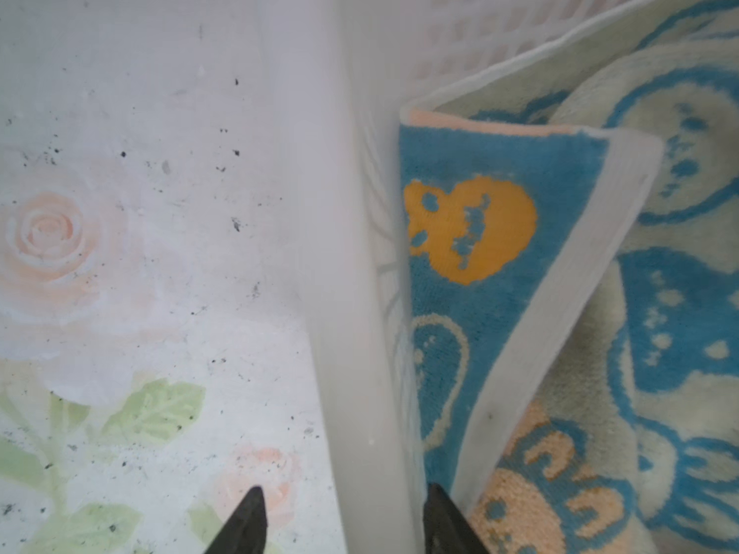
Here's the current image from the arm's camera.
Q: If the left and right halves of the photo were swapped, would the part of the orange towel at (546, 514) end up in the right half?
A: No
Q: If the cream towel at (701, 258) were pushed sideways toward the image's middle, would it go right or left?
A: Left
